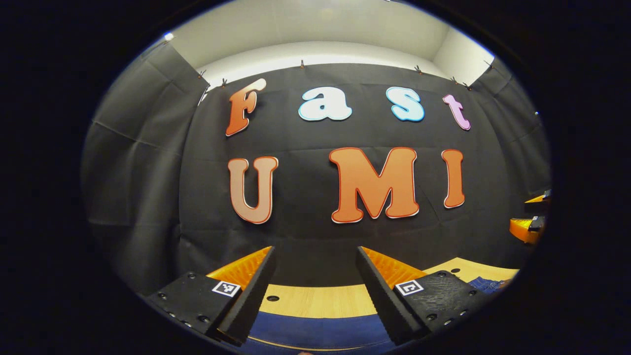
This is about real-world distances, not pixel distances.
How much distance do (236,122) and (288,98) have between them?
1.067 feet

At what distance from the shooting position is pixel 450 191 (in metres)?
0.501

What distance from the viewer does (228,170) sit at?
0.742 meters

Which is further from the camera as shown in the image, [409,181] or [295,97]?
[295,97]

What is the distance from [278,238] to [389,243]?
1.586 feet

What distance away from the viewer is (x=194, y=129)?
0.707 metres

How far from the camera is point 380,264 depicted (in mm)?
104

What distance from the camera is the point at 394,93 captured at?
0.652m

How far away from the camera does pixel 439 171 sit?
1.793 feet

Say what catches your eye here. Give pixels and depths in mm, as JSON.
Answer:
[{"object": "wooden table", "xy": [320, 300], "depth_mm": 517}]

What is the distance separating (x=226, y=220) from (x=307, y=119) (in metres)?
0.694

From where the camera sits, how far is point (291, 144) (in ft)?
2.150

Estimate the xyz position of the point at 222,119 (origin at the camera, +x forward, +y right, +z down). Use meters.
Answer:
(0.780, -0.568, -0.426)

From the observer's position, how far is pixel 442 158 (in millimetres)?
549

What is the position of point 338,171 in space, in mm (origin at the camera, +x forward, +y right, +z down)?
(599, 91, -39)

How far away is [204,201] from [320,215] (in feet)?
1.984
